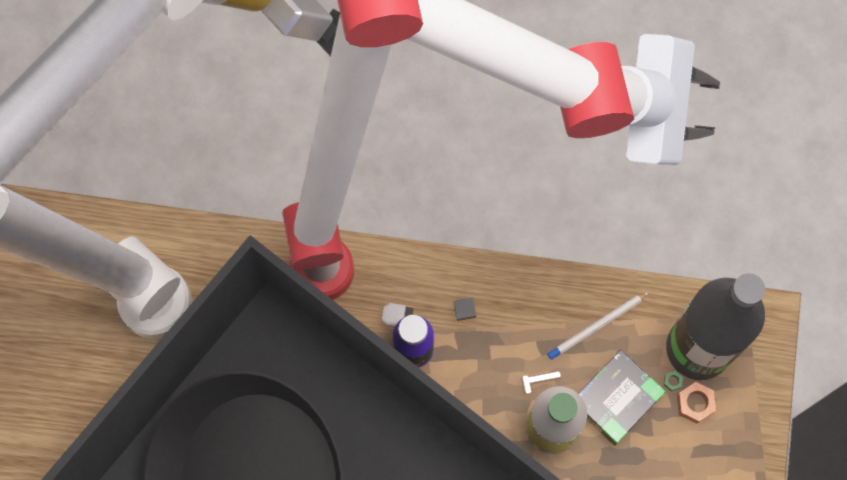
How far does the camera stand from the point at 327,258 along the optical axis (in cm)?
170.9

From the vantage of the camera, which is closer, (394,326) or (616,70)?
(616,70)

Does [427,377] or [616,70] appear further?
[427,377]

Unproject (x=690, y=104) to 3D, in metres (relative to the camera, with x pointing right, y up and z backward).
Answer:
(0.471, 0.239, -2.873)

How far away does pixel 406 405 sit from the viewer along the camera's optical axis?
6.036 ft

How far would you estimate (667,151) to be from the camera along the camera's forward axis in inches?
56.27

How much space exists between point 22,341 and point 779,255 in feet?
4.686

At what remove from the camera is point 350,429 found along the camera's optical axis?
183.3 cm

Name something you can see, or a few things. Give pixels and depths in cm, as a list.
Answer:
- nut [704, 394]: 182.9 cm
- bottle [717, 326]: 164.6 cm

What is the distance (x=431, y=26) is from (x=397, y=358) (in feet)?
1.948

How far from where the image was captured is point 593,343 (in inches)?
73.23

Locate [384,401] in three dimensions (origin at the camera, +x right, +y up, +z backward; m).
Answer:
(-0.045, -0.182, -1.841)

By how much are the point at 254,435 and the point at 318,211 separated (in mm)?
330

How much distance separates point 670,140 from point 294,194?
1469 mm

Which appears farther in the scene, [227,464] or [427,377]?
[227,464]

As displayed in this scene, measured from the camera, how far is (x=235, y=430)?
5.875 ft

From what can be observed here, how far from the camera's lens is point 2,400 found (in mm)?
1846

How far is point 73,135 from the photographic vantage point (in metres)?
2.862
